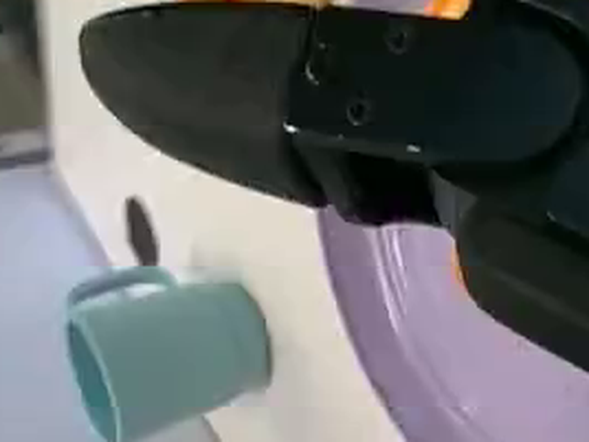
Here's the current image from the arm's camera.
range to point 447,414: 32 cm
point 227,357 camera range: 46 cm
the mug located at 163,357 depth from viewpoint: 44 cm
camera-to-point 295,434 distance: 47 cm
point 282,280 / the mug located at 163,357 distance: 7 cm
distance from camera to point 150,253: 61 cm
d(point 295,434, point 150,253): 19 cm
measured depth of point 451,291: 31 cm
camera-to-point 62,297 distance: 67 cm
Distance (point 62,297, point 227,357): 25 cm
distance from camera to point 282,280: 44 cm
